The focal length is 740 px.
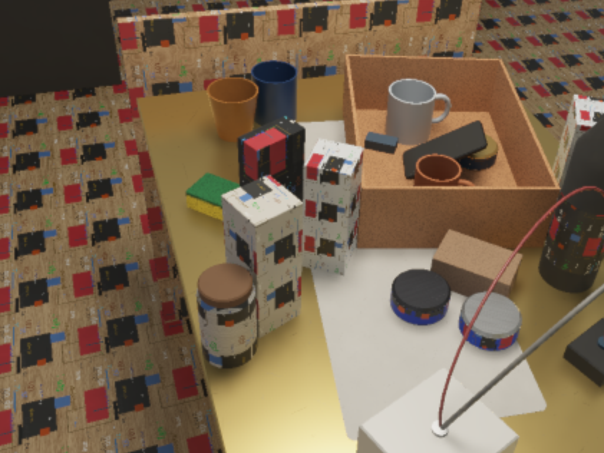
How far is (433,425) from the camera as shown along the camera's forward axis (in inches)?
28.75

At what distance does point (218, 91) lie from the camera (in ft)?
4.404

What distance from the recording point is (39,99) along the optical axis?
2732 mm

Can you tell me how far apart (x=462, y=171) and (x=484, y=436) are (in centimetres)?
65.0

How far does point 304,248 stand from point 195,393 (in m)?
0.833

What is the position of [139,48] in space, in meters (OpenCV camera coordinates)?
(-0.306, -0.342, 1.444)

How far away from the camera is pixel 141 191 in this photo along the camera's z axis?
235.4 centimetres

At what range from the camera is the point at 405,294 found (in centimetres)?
101.9

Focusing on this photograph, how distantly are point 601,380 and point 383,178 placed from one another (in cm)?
50.8

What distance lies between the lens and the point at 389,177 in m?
1.272

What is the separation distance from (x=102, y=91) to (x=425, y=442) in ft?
7.674

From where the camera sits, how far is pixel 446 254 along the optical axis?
105.5 cm

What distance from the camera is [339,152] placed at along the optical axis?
3.302ft

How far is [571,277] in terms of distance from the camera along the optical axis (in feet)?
3.446

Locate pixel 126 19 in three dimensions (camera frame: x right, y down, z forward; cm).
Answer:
(-32.3, -38.8, 141.2)

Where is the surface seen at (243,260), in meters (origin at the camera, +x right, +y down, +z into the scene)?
(-0.072, 0.042, 0.942)
